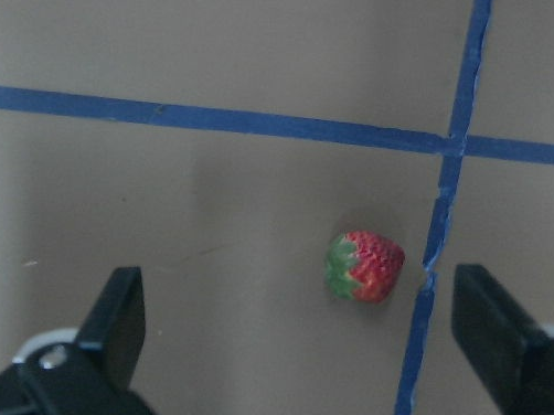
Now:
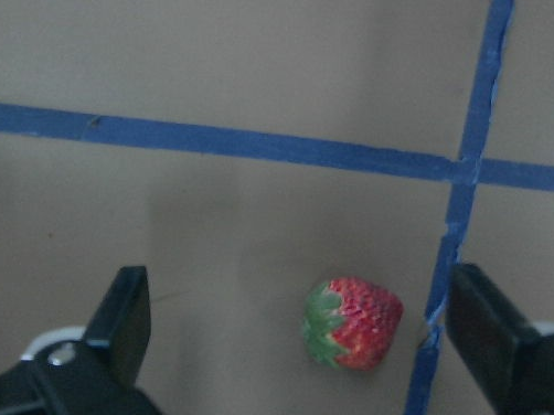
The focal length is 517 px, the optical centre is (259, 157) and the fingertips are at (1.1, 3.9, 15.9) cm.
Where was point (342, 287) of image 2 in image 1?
[356, 237]
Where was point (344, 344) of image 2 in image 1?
[359, 280]
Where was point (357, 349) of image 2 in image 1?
[369, 283]
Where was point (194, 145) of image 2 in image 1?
[238, 127]
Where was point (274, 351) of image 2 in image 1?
[301, 291]
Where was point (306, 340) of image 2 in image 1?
[328, 279]
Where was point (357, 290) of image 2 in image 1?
[368, 239]
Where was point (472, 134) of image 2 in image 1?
[459, 116]
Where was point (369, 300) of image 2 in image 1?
[378, 246]
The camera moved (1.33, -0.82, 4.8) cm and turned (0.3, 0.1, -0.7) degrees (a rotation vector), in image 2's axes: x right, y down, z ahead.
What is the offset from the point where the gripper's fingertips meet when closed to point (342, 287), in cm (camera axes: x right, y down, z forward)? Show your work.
Match in image 1: (356, 237)
Lens distortion: small
With the camera's turn undone = (356, 237) rotated by (-0.3, -0.1, 0.7) degrees = (354, 241)
Shift in y = 241 - 287 = -46 px
Pixels from centre = 241 - 157 = 84 px
Depth = (focal length · move down - pixels from centre · move ahead) / shift = (517 · (-0.82) - 84 · 4.8) / (-46) = (-423.94 - 403.2) / (-46) = -827.14 / (-46) = 18.0 cm
Right of the camera = (x - centre x) · depth / focal length = (342 - 259) · 18.0 / 517 = 2.9 cm
Down from the camera = (y - centre y) · depth / focal length = (287 - 157) · 18.0 / 517 = 4.5 cm
From the fingertips = (right, down, depth) - fingertips = (2.9, 4.5, 18.0) - (1.1, 3.9, 15.9) = (1.8, 0.6, 2.1) cm
Would closing now pinch that exact spot? no
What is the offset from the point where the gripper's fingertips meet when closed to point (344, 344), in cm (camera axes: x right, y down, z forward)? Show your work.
Match in image 1: (359, 280)
Lens distortion: small
With the camera's turn undone = (359, 280) rotated by (-0.3, -0.1, 0.7) degrees = (357, 284)
Shift in y = 284 - 344 = -60 px
Pixels from centre = 284 - 157 = 127 px
Depth = (focal length · move down - pixels from centre · move ahead) / shift = (517 · (-0.82) - 127 · 4.8) / (-60) = (-423.94 - 609.6) / (-60) = -1033.54 / (-60) = 17.2 cm
Right of the camera = (x - centre x) · depth / focal length = (344 - 259) · 17.2 / 517 = 2.8 cm
Down from the camera = (y - centre y) · depth / focal length = (344 - 157) · 17.2 / 517 = 6.2 cm
From the fingertips = (right, down, depth) - fingertips = (2.8, 6.2, 17.2) - (1.1, 3.9, 15.9) = (1.7, 2.3, 1.3) cm
Would closing now pinch that exact spot? no
